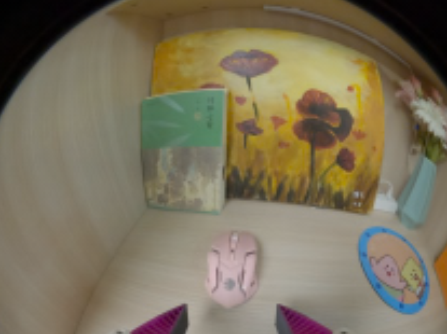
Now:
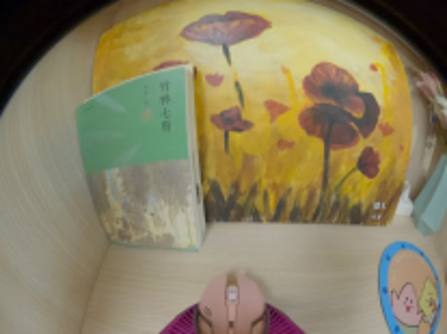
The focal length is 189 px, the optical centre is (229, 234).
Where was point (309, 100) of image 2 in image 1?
[300, 116]
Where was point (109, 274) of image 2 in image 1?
[144, 226]
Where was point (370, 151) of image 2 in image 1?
[346, 151]
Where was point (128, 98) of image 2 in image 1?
[185, 102]
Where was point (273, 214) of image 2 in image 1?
[274, 194]
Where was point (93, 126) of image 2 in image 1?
[156, 116]
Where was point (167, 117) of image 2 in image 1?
[210, 119]
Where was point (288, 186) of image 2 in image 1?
[285, 173]
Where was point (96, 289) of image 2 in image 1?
[131, 236]
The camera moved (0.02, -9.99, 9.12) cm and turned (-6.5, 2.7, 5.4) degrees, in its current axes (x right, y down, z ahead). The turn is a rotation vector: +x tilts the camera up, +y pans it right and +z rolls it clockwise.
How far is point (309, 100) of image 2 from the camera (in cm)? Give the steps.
Same point in image 1: (300, 116)
Lens distortion: too large to triangulate
Depth ~ 16.5 cm
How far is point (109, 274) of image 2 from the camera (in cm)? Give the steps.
Same point in image 1: (144, 226)
Lens distortion: too large to triangulate
Depth ~ 24.2 cm
